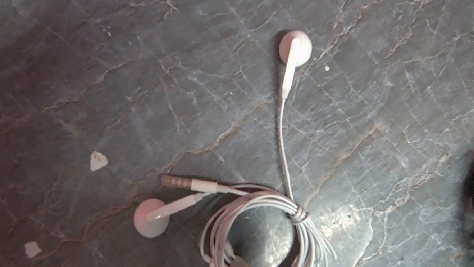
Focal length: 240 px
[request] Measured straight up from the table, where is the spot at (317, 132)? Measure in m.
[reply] 0.000 metres
